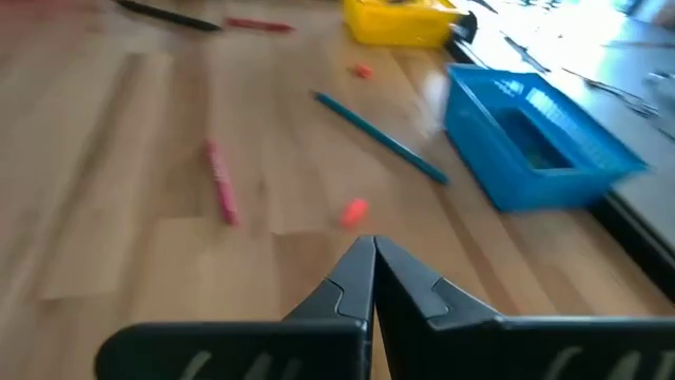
Seen from the camera, the surface at (569, 51) lies further off than the surface at (437, 191) by about 276.1cm.
Weighing the surface at (360, 131) against the surface at (257, 34) for camera distance, the nearer is the surface at (360, 131).
Of the surface at (624, 49) and the surface at (597, 239), nearest the camera position is the surface at (597, 239).
